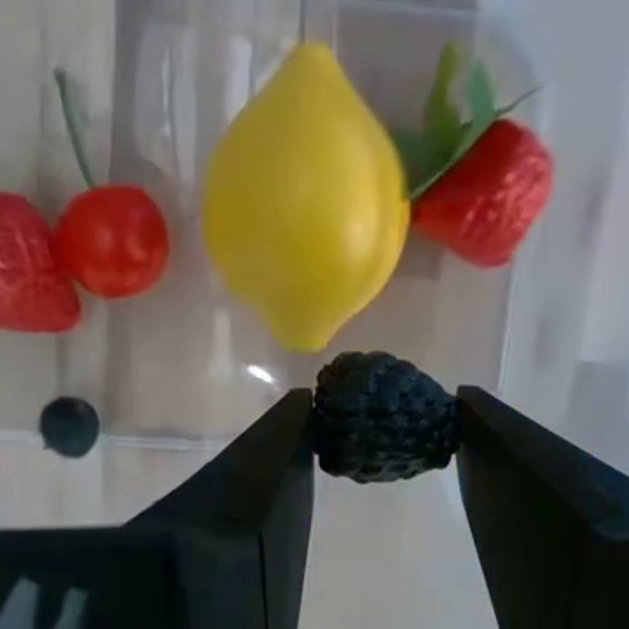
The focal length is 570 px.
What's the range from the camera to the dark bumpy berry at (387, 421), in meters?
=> 0.096
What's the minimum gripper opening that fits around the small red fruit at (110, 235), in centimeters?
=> 2.6
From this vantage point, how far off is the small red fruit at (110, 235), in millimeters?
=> 135
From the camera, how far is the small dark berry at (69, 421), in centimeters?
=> 15.5
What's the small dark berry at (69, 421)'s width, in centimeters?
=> 1.5
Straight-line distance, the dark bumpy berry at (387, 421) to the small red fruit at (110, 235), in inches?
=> 3.2
